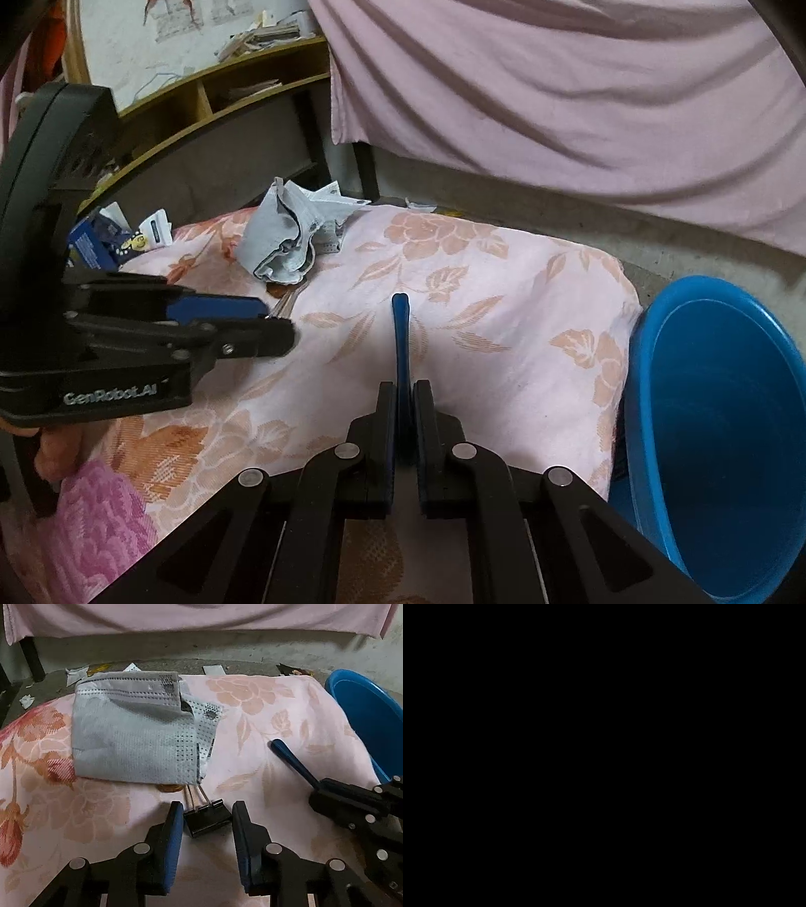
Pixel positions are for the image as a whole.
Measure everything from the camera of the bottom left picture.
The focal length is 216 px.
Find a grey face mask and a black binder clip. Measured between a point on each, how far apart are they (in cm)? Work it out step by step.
Grey face mask: pixel (138, 737), depth ~ 10.8 cm
Black binder clip: pixel (206, 821), depth ~ 11.4 cm
Difference in the image plane ~ 5.8 cm
Depth difference = 11.4 - 10.8 = 0.6 cm
Straight-line distance = sqrt(difference in the image plane**2 + depth difference**2) = sqrt(5.8**2 + 0.6**2) = 5.8 cm
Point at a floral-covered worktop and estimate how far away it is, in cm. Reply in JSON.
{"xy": [92, 814], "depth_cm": 11.0}
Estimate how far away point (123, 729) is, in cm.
11.0
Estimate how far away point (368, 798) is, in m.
0.112
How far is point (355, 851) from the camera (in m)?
0.106
